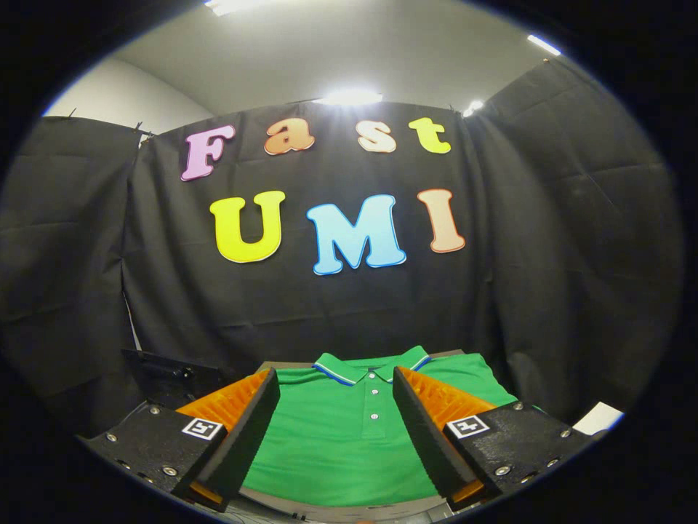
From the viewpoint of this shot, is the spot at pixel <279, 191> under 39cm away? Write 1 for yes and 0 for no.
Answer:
0
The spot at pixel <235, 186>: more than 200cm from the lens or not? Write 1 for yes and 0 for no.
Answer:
0
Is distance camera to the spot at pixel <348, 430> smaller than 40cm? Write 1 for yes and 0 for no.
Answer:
1
